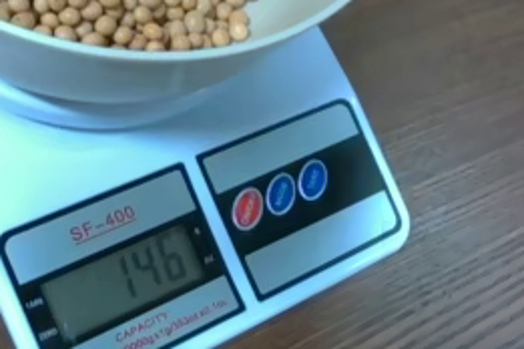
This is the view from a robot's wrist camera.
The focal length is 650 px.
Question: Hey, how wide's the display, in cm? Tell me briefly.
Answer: Maybe 2.1 cm.

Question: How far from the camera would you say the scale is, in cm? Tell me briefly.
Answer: About 22.3 cm.

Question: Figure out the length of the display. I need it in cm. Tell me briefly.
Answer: About 5.2 cm, I think.

